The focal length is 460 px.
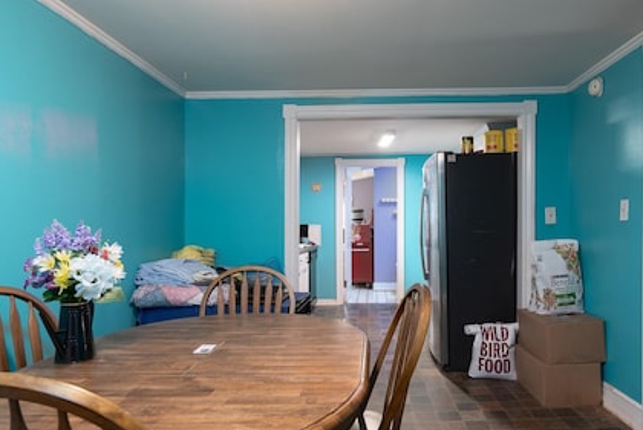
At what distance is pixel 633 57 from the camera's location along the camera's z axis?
2.50m

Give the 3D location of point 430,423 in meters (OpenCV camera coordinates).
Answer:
(0.65, 1.23, 2.60)

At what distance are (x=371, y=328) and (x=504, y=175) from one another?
2.41m

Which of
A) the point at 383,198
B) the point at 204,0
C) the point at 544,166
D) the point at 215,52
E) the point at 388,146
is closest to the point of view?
the point at 204,0

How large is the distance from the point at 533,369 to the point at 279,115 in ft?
8.69

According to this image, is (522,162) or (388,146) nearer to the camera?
(522,162)

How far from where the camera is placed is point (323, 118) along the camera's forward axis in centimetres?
371

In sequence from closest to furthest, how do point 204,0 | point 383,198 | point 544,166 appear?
point 204,0 < point 544,166 < point 383,198

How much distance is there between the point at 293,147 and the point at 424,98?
111 centimetres

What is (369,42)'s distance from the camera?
2.62 metres

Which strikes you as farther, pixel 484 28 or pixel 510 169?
pixel 510 169

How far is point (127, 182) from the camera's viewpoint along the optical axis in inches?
115

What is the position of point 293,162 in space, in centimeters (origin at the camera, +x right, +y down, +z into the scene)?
(-20, -41, 368)

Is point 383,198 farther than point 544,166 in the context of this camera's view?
Yes

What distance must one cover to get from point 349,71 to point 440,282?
5.75ft

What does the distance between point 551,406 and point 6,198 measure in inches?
122

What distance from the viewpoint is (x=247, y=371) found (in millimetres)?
1360

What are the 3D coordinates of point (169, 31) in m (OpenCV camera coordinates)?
(-0.80, -0.98, 2.59)

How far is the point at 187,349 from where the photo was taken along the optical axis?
1.62m

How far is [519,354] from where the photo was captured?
10.3ft

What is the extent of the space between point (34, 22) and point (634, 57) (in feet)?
10.1

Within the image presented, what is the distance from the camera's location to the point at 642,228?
2359mm

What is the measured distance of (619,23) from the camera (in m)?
2.28
